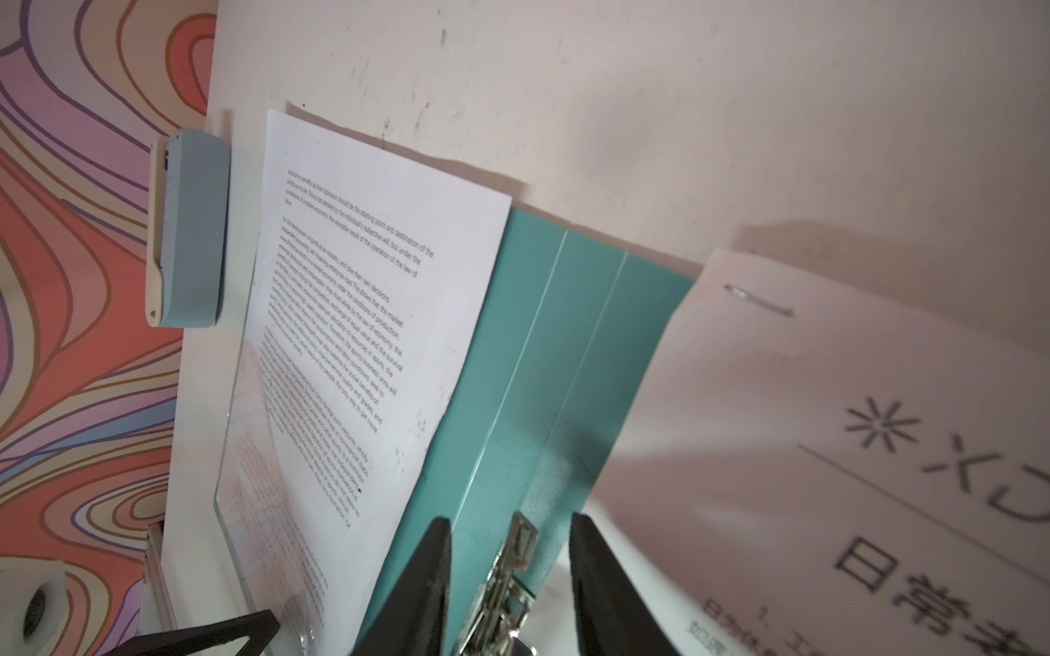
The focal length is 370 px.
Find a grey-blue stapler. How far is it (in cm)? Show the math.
Pixel: (190, 227)
Edge pixels: (148, 227), (227, 230)
Size in the image = √((227 - 148)² + (230 - 227)²) = 79 px
Real size ≈ 6.4 cm
Depth = focal length × real size / size in the image = 370 × 6.4 / 79 = 30.0 cm
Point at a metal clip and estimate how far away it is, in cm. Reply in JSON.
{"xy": [520, 545], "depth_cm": 11.9}
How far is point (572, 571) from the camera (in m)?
0.09
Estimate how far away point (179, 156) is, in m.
0.28
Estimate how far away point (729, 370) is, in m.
0.09
